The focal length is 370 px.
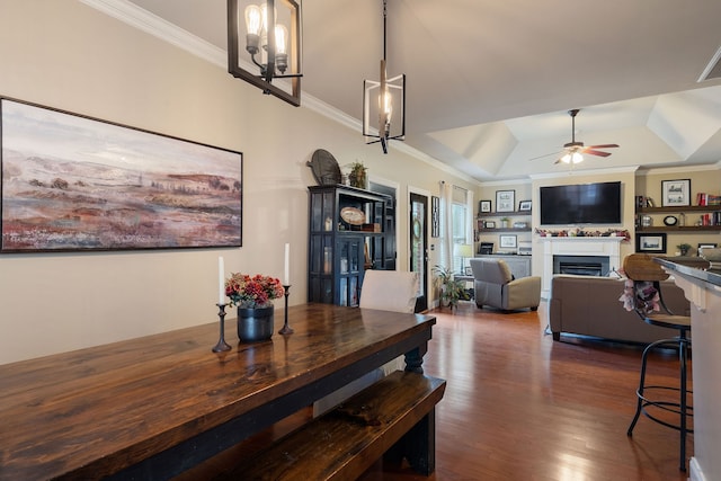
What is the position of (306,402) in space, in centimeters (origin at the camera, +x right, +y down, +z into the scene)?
(-20, 60, 137)

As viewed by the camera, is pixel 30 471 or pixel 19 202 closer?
pixel 30 471

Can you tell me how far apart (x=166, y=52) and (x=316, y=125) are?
161 cm

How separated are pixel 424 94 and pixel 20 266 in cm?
333

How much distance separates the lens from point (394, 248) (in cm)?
539

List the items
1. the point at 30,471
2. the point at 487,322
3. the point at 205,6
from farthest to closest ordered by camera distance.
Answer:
the point at 487,322, the point at 205,6, the point at 30,471

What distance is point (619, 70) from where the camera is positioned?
3.13 m

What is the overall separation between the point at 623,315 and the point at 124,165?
4967mm

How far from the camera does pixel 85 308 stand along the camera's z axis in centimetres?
215

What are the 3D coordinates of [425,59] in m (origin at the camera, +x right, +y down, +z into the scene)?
(0.52, -1.47, 3.01)

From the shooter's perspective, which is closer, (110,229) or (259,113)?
(110,229)

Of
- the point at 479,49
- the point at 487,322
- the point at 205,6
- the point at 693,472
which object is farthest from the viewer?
the point at 487,322

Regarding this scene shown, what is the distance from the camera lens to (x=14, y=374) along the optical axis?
1.25 m

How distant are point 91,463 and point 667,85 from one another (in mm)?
4669

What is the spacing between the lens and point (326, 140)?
13.3 ft

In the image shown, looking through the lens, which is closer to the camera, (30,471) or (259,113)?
(30,471)

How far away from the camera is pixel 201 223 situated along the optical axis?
272cm

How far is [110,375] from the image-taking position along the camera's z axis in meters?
1.25

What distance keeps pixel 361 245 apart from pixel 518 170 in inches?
231

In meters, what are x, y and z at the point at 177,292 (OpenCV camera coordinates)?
(-1.28, 0.36, 2.60)

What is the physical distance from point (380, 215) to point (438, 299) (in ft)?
10.2

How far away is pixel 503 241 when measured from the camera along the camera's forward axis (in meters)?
9.17

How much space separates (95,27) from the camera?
219 cm
